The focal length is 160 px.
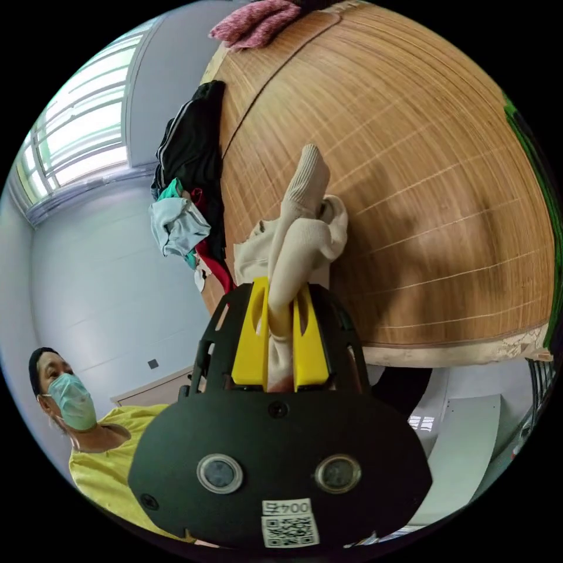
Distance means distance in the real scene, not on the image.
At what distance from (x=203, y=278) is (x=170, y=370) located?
5.180 feet

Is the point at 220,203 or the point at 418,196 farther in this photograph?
the point at 220,203

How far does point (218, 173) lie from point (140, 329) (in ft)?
7.429

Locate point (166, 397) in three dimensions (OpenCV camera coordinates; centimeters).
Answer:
(-164.2, 156.8, 164.3)

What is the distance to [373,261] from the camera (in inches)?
11.29

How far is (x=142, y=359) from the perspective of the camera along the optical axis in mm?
1642

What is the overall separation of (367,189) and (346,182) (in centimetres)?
4.6

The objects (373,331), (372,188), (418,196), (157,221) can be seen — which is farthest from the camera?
(157,221)

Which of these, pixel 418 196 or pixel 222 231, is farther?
pixel 222 231

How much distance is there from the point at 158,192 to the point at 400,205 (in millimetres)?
1115

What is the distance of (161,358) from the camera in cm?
180.6

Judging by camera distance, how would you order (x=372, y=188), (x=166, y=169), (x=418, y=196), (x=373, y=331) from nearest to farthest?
(x=418, y=196), (x=372, y=188), (x=373, y=331), (x=166, y=169)

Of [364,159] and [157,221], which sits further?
[157,221]

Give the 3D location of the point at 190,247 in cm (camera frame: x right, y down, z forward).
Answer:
(-54.7, -22.9, 86.9)

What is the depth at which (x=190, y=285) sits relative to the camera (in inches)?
84.89

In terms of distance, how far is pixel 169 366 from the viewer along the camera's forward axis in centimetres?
184.4

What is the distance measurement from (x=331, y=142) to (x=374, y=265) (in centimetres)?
27.2

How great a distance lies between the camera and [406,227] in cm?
21.9

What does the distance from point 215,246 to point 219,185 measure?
1.061 ft

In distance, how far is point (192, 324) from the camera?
211.9cm

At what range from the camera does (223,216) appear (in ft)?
2.469

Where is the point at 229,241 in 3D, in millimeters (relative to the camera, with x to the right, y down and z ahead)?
(-272, -228, 787)

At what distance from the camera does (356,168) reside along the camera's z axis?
0.245 meters
